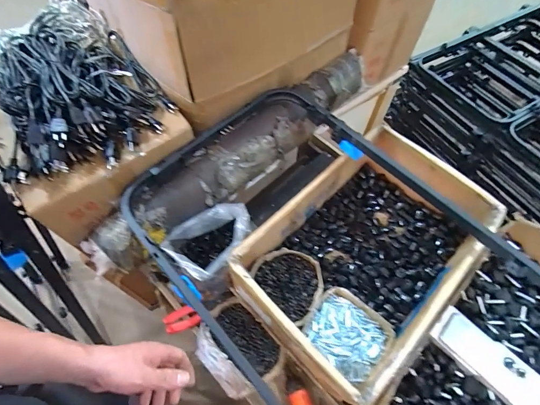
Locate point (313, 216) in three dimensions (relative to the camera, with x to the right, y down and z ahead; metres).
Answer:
(0.115, 0.038, 0.836)

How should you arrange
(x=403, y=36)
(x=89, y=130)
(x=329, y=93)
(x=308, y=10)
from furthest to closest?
(x=403, y=36) → (x=329, y=93) → (x=308, y=10) → (x=89, y=130)

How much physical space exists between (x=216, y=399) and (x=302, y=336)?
89.3 centimetres

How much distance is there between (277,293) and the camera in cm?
69.9

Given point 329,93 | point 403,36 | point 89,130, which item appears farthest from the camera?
point 403,36

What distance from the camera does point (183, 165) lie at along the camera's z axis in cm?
69.9

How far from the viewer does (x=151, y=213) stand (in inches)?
25.89

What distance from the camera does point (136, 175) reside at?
656 millimetres

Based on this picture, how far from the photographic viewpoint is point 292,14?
70.0cm

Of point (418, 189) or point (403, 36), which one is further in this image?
point (403, 36)

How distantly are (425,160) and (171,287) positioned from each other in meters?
0.700

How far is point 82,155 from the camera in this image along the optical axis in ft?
2.023

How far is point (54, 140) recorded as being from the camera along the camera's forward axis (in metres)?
0.570

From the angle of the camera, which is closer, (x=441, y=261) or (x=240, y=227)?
(x=240, y=227)

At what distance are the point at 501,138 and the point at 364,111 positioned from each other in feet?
1.948

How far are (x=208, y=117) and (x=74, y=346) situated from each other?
1.717 ft

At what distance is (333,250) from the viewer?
80.1 centimetres

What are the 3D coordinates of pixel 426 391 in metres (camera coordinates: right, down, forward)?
(0.310, 0.375, 0.628)

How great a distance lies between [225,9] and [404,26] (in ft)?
2.093

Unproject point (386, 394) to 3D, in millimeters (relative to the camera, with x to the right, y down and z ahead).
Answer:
(197, 324, 536)

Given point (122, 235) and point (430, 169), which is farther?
point (430, 169)

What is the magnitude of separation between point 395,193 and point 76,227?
774mm

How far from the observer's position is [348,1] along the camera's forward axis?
0.764 metres
